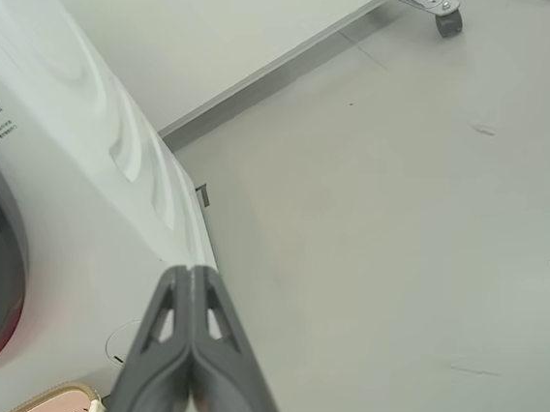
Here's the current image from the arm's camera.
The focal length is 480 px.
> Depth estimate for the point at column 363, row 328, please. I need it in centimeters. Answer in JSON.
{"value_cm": 63.7}
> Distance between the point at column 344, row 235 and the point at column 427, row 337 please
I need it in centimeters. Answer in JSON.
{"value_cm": 22.8}
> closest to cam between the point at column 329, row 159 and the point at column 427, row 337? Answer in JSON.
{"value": "point at column 427, row 337"}
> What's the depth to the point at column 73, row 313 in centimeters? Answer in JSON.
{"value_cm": 56.5}
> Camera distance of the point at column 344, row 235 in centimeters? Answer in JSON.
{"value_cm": 78.1}
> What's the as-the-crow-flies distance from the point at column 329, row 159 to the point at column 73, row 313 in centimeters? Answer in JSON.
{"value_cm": 56.5}
